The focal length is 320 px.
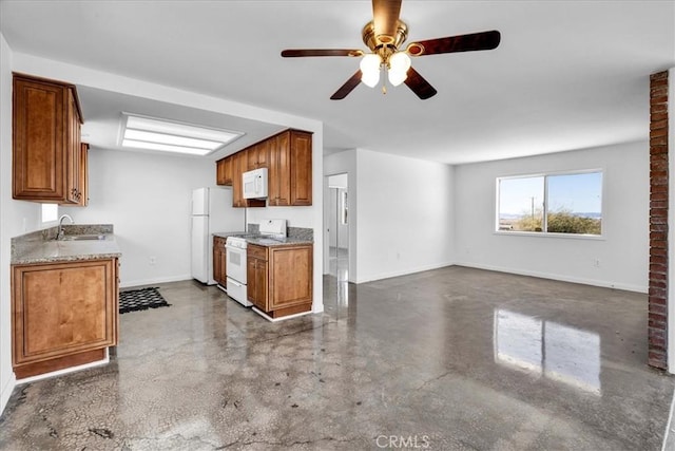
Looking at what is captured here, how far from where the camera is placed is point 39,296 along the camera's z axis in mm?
2420

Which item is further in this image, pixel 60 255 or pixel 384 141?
pixel 384 141

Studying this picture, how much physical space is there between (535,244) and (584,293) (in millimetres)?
1463

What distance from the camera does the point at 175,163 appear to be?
5.91 meters

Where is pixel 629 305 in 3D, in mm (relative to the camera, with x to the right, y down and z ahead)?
(4007, 1101, 4434)

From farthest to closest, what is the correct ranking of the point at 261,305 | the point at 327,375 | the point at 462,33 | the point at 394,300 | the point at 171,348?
the point at 394,300 > the point at 261,305 > the point at 171,348 > the point at 327,375 > the point at 462,33

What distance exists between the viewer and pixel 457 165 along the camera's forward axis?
304 inches

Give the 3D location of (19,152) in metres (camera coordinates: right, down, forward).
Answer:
(-2.36, -0.54, 2.39)

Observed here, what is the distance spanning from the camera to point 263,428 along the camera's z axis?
6.26 feet

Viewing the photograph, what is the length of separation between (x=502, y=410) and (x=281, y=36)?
2.87 metres

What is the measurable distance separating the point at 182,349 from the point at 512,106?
165 inches

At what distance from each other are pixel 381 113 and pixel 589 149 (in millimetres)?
4307

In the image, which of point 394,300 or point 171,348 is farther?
point 394,300

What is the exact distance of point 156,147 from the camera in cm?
499

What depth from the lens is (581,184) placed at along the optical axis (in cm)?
583

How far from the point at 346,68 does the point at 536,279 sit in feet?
18.5

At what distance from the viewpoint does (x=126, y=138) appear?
445 cm

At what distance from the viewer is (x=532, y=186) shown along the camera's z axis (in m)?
6.52

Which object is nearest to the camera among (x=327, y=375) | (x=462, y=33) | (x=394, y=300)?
(x=462, y=33)

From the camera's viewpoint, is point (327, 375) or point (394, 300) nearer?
point (327, 375)

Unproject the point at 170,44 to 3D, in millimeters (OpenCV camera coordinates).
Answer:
(-1181, -1274, 2279)

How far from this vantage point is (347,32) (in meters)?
2.12

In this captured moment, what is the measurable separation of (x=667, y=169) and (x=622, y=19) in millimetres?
1397
